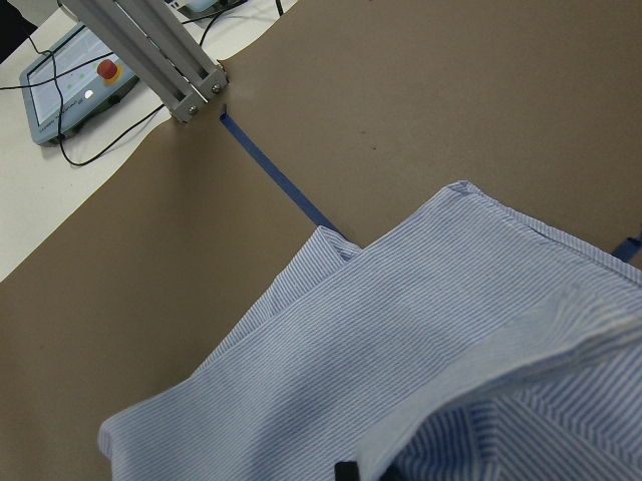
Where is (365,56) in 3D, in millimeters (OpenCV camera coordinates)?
(40, -169, 429)

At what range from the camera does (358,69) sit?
16.77 inches

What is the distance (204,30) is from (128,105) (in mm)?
167

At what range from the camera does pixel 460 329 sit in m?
0.287

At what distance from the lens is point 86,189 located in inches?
27.02

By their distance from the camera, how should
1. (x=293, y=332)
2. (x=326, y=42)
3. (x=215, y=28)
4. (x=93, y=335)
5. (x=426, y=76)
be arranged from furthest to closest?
(x=215, y=28), (x=326, y=42), (x=93, y=335), (x=426, y=76), (x=293, y=332)

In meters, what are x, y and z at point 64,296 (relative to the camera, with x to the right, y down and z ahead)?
(-0.254, 0.056, 0.457)

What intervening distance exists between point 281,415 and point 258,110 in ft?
0.938

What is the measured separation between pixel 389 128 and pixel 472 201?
0.336ft

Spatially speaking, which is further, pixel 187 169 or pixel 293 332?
pixel 187 169

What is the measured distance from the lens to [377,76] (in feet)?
1.355

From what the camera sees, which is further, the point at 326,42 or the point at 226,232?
the point at 326,42

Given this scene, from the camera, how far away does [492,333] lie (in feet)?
0.893

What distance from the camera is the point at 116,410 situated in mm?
379

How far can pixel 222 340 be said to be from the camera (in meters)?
0.367

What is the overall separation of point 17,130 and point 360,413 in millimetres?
847

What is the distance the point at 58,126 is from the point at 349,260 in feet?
2.016

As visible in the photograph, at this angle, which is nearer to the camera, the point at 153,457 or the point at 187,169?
the point at 153,457

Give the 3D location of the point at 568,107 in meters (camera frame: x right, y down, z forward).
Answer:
(0.176, -0.094, 0.331)

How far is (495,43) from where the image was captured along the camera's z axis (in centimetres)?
37.9

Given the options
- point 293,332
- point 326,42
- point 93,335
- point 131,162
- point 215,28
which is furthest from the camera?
point 215,28

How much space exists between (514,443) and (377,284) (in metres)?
0.132

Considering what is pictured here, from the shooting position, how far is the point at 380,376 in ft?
0.967
